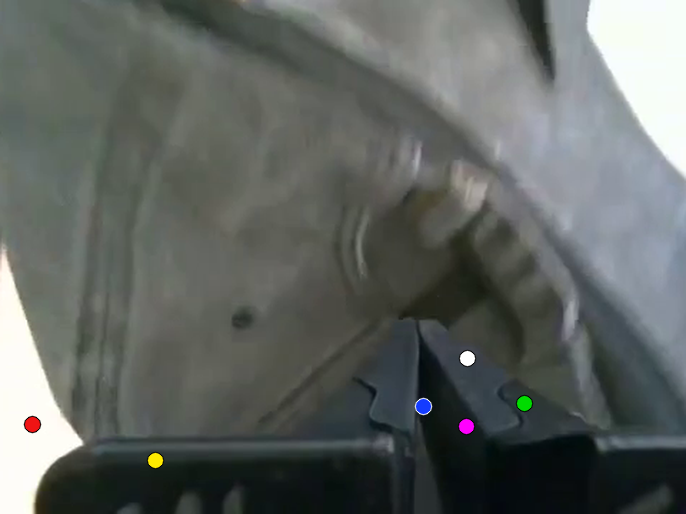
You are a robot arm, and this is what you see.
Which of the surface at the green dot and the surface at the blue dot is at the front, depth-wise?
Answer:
the surface at the green dot
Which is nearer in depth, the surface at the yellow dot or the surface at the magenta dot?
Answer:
the surface at the yellow dot
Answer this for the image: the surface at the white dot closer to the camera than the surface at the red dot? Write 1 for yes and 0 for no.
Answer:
1
